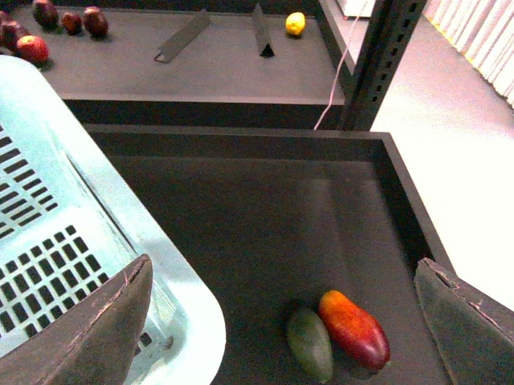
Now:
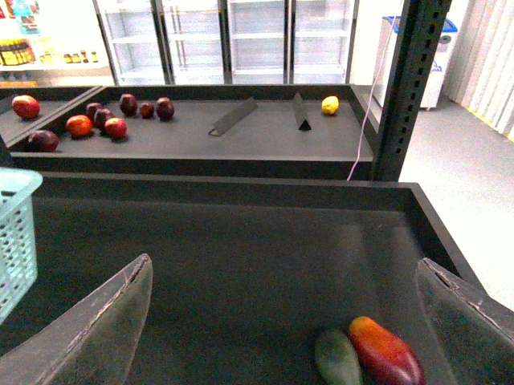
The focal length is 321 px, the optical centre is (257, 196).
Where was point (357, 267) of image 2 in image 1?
[326, 230]
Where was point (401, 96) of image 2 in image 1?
[385, 39]
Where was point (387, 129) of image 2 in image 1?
[364, 73]
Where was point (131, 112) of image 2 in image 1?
[51, 25]
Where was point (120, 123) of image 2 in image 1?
[39, 44]
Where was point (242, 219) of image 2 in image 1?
[202, 175]
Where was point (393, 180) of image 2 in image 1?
[366, 129]
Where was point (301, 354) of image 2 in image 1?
[273, 333]
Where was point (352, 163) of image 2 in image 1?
[324, 107]
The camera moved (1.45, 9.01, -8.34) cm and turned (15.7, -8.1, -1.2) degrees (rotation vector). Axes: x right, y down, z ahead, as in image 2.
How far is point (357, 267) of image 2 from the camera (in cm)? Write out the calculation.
Same point in image 1: (326, 230)
Lens distortion: small
Corrected for the turn = (326, 230) rotated by (-15.7, 8.1, 1.2) degrees = (381, 330)
Shift in y = 330 − 267 = 63 px
Pixels from centre = 330 − 196 = 134 px
Depth = (focal length × move down − pixels from centre × move ahead) ÷ shift = (321 × 9.01 − 134 × (-8.34)) ÷ 63 = (2892.21 − (-1117.56)) ÷ 63 = 4009.77 ÷ 63 = 63.6 cm
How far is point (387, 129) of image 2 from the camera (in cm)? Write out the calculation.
Same point in image 1: (364, 73)
Lens distortion: small
Corrected for the turn = (364, 73) rotated by (-15.7, 8.1, 1.2) degrees = (410, 165)
Shift in y = 165 − 129 = 36 px
Pixels from centre = 165 − 196 = -31 px
Depth = (focal length × move down − pixels from centre × move ahead) ÷ shift = (321 × 9.01 − (-31) × (-8.34)) ÷ 36 = (2892.21 − 258.54) ÷ 36 = 2633.67 ÷ 36 = 73.2 cm
